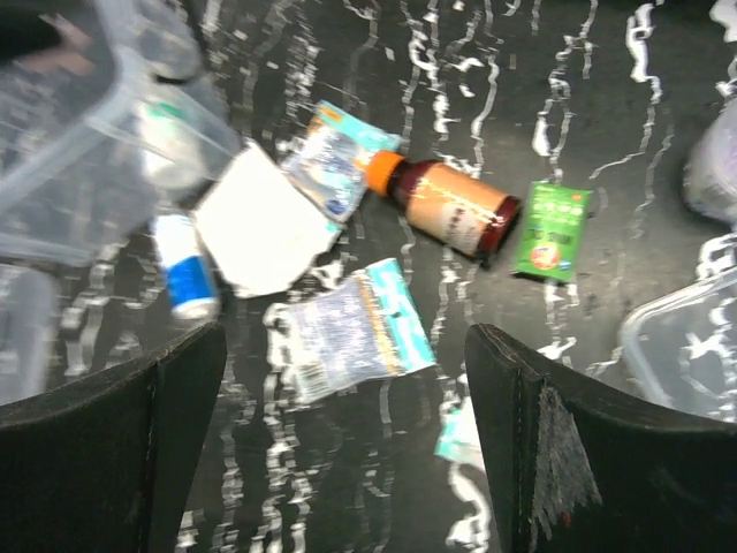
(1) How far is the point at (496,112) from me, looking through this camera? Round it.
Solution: 0.31 m
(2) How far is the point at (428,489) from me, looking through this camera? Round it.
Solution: 0.30 m
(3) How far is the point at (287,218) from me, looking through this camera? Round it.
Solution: 0.34 m
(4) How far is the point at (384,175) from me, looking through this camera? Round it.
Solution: 0.29 m
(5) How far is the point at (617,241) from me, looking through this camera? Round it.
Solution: 0.28 m
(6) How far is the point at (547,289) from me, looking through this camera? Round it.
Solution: 0.29 m
